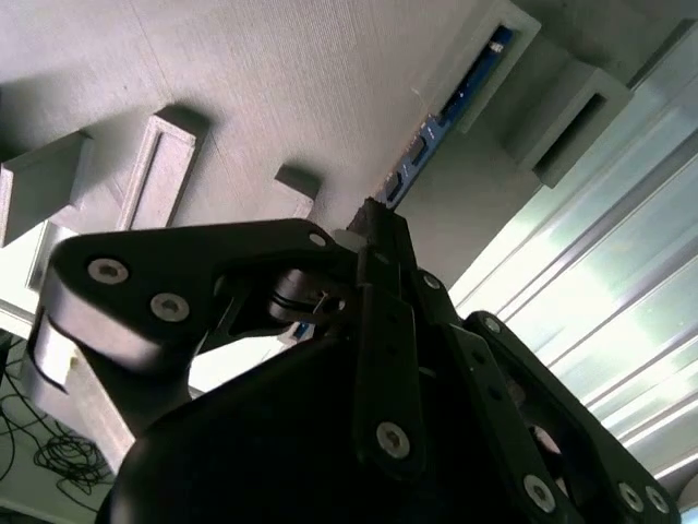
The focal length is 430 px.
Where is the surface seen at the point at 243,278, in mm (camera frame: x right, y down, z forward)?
(-23, 4, 96)

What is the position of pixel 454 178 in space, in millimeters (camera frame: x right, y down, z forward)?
(41, -31, 167)

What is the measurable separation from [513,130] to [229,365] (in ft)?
0.60

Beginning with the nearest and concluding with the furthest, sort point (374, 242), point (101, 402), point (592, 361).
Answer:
1. point (101, 402)
2. point (374, 242)
3. point (592, 361)

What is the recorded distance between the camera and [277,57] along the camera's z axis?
0.15 meters

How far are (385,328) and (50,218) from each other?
173 mm

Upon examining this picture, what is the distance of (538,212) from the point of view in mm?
178

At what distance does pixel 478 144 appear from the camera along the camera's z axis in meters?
0.16

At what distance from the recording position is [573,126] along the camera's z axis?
0.14 meters

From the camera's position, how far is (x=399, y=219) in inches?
5.85

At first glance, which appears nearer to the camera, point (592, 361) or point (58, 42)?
point (58, 42)

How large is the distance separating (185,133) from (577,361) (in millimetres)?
211

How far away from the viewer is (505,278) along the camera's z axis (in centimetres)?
19.6

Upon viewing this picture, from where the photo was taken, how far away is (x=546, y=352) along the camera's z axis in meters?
0.22

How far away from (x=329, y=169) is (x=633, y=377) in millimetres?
192

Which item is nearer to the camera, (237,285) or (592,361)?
(237,285)

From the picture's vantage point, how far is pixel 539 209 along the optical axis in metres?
0.18

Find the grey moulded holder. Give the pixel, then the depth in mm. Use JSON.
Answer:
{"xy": [159, 176], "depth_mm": 162}
